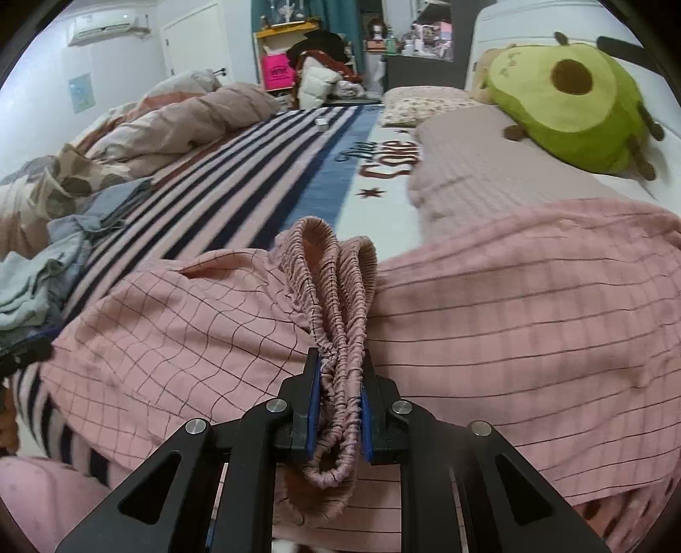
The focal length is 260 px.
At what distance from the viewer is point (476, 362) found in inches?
4.31

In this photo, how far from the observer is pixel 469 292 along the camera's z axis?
0.412ft

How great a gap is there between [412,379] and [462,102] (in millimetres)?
826

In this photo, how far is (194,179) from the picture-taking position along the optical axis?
0.510m

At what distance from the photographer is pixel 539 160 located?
9.72 inches

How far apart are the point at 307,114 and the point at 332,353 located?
1.105 meters

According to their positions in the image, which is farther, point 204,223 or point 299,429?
point 204,223

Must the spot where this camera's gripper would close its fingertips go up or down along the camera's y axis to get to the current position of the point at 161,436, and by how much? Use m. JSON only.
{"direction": "down", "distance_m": 0.046}

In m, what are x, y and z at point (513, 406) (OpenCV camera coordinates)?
(0.086, 0.056, 0.096)

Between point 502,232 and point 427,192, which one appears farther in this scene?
point 427,192

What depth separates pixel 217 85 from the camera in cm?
74.5

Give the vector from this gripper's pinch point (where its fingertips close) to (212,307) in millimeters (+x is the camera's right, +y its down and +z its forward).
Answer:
(-76, -25, 19)

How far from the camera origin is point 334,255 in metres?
0.124

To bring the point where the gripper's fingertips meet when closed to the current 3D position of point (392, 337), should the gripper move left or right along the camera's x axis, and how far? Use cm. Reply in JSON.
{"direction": "right", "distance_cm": 2.9}

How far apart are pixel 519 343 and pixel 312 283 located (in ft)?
0.352

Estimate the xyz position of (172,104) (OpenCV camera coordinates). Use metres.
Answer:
(-0.537, -0.611, 0.576)

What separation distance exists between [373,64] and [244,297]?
2.944 m

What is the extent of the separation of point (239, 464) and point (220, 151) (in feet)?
2.746

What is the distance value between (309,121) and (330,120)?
0.079 m

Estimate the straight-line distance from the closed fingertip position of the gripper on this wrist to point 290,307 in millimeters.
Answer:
40

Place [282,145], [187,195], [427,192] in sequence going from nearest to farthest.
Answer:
[427,192]
[187,195]
[282,145]

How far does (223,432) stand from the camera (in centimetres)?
6.4

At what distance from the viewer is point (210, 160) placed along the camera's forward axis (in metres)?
0.607

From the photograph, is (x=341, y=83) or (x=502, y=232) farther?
(x=341, y=83)

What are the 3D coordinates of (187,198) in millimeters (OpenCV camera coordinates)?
(-290, -178, 435)

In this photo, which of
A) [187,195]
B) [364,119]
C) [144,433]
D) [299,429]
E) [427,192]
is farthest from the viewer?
[364,119]

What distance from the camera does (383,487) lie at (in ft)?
0.351
